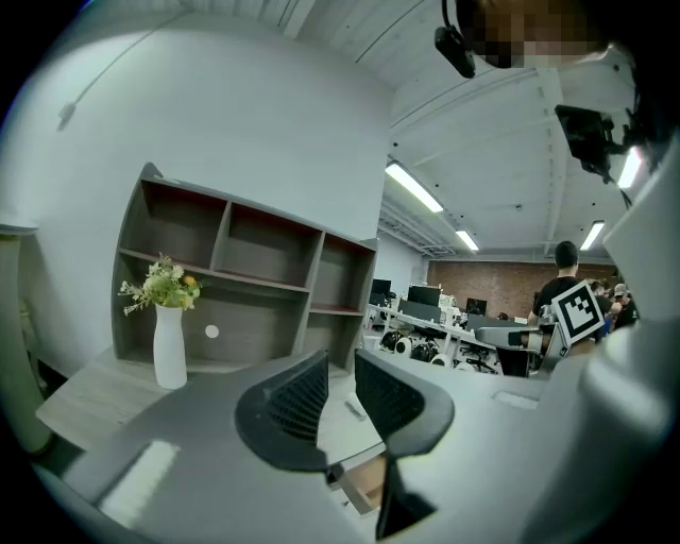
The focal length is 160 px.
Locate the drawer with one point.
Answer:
(366, 485)

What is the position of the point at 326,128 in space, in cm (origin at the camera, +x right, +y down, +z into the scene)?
(-5.9, -73.9, 65.7)

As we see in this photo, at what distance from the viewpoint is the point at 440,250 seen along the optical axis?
463.2 centimetres

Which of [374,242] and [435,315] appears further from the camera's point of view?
[435,315]

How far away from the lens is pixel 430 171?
198.0 cm

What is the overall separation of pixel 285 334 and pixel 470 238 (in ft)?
13.416

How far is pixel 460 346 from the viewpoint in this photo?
10.501ft

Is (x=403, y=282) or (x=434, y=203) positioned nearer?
(x=434, y=203)

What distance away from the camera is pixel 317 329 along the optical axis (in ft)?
2.232

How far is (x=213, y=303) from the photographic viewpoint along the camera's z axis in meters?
0.472

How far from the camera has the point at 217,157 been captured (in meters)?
0.439

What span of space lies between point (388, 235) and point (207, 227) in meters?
4.652

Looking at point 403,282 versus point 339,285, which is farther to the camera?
point 403,282

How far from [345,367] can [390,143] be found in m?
2.422

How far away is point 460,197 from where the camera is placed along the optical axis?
7.504 ft

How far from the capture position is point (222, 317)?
1.607 ft

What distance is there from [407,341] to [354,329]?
216.6 centimetres

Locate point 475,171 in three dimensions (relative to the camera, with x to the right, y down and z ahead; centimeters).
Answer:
(194.6, -143.2, 163.8)
